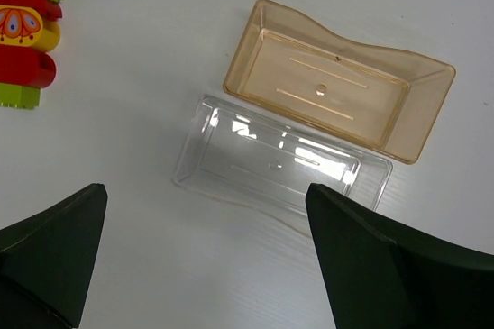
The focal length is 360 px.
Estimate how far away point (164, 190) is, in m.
0.361
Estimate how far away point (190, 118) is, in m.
0.355
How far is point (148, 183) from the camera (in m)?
0.363
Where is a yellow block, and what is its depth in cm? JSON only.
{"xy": [12, 25], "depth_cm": 34.6}
